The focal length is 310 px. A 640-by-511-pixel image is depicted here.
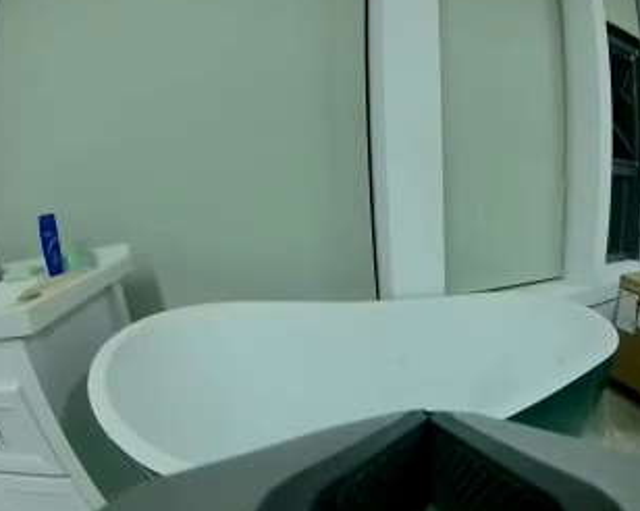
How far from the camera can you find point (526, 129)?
1119 mm

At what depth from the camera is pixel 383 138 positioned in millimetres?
971

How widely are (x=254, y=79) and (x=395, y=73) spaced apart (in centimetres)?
46.9

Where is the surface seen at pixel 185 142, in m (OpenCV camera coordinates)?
(-0.458, -0.368, 1.044)

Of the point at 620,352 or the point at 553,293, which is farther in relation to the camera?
the point at 553,293

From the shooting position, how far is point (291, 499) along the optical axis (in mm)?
62

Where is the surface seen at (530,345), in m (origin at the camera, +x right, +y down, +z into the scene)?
(0.680, 0.312, 0.856)

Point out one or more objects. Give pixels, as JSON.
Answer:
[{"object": "bathtub", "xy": [360, 368]}]

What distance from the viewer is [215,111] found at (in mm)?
1029

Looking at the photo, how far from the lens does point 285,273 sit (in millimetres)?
1166

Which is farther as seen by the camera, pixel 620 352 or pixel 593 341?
pixel 620 352

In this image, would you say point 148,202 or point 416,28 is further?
point 148,202

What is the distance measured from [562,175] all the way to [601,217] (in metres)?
0.287

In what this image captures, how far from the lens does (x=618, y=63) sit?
1.119 meters

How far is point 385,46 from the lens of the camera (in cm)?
89.0

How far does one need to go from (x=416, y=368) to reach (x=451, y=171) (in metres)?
0.768

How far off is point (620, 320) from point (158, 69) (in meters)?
1.965

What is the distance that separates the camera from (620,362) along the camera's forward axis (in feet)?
2.887
